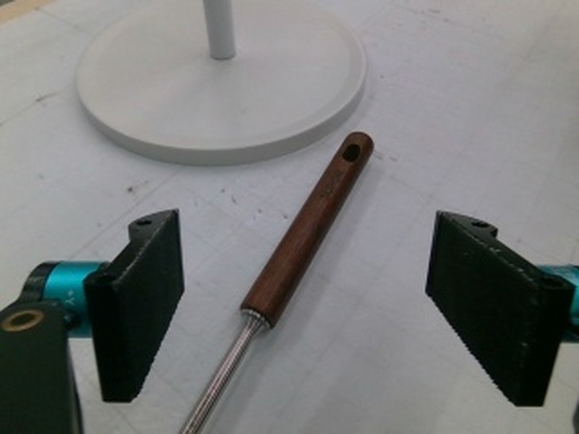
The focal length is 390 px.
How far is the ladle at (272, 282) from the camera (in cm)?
17.4
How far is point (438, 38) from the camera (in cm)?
32.3
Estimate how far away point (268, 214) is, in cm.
21.4
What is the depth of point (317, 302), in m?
0.182
